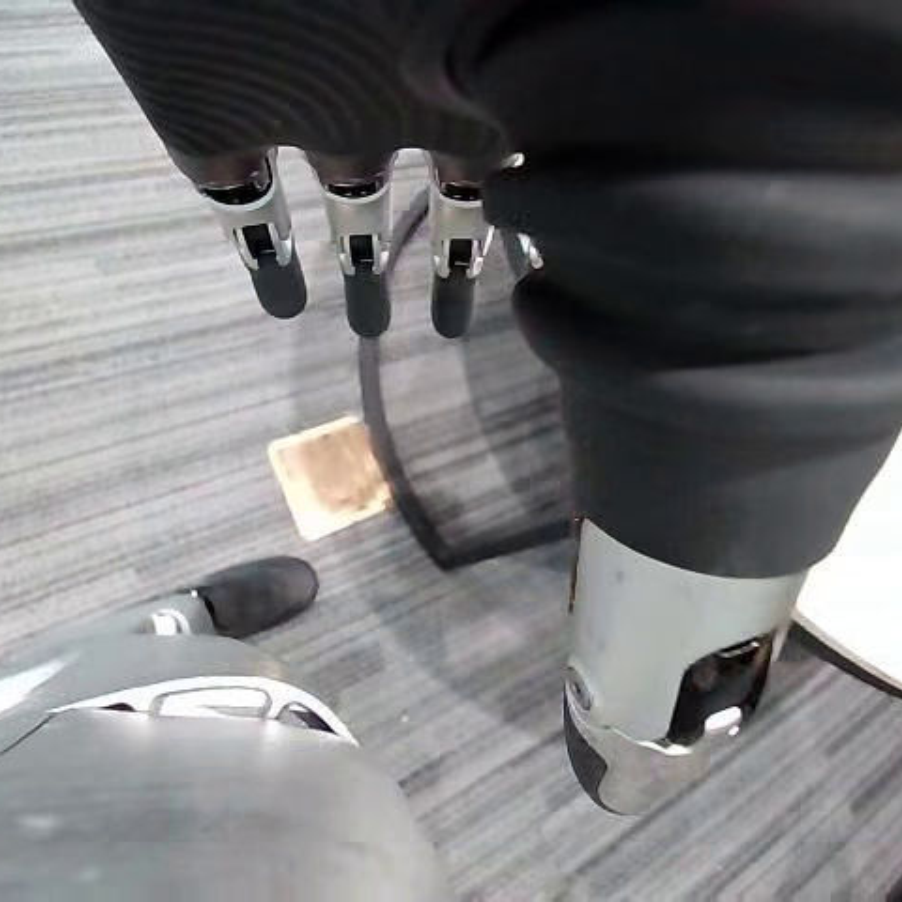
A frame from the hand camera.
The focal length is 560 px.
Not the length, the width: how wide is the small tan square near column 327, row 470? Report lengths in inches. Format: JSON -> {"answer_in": 3.6}
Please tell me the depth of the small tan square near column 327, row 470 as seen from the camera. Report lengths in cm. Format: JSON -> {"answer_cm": 54.2}
